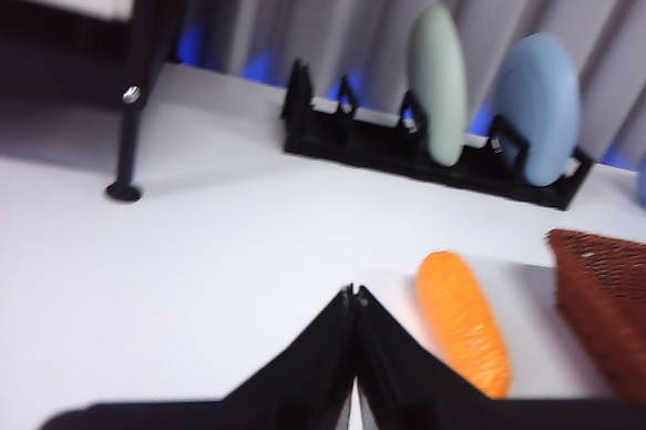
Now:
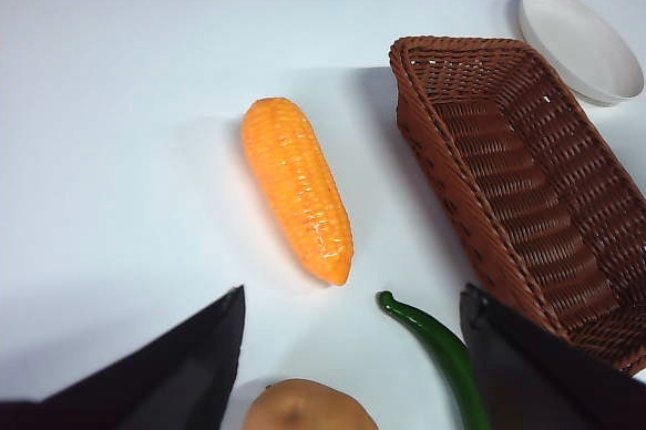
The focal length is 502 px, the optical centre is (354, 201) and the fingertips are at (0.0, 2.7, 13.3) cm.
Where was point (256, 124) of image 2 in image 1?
[430, 266]
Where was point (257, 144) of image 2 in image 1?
[428, 280]
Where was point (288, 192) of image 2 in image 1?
[452, 314]
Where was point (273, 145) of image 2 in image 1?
[442, 279]
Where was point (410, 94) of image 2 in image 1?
[568, 264]
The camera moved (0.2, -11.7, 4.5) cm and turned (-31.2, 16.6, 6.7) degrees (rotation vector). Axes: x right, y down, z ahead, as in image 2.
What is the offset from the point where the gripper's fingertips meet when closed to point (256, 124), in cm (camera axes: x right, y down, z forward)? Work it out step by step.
In image 1: (430, 266)
Lens distortion: small
Without the rotation = (430, 266) rotated by (31.2, -16.6, -6.7) degrees = (270, -23)
Shift in y = -23 - 124 = -147 px
Pixels from centre = -23 - 201 = -224 px
Depth = (focal length * move down - pixels from centre * move ahead) / shift = (502 * (-11.7) - (-224) * 4.5) / (-147) = (-5873.4 - (-1008)) / (-147) = -4865.4 / (-147) = 33.1 cm
Right of the camera = (x - centre x) * depth / focal length = (256 - 354) * 33.1 / 502 = -6.5 cm
Down from the camera = (y - centre y) * depth / focal length = (124 - 201) * 33.1 / 502 = -5.1 cm
From the fingertips = (right, down, depth) - fingertips = (-6.5, -5.1, 33.1) - (0.0, 2.7, 13.3) = (-6.5, -7.8, 19.8) cm
Between the fingers? no
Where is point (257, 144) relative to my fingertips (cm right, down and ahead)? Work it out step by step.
In image 1: (428, 280)
Lens distortion: small
Without the rotation = (428, 280) rotated by (31.2, -16.6, -6.7) degrees = (270, -7)
Shift in y = -7 - 144 = -151 px
Pixels from centre = -7 - 201 = -208 px
Depth = (focal length * move down - pixels from centre * move ahead) / shift = (502 * (-11.7) - (-208) * 4.5) / (-151) = (-5873.4 - (-936)) / (-151) = -4937.4 / (-151) = 32.7 cm
Right of the camera = (x - centre x) * depth / focal length = (257 - 354) * 32.7 / 502 = -6.3 cm
Down from the camera = (y - centre y) * depth / focal length = (144 - 201) * 32.7 / 502 = -3.7 cm
From the fingertips = (right, down, depth) - fingertips = (-6.3, -3.7, 32.7) - (0.0, 2.7, 13.3) = (-6.3, -6.4, 19.4) cm
Between the fingers? no
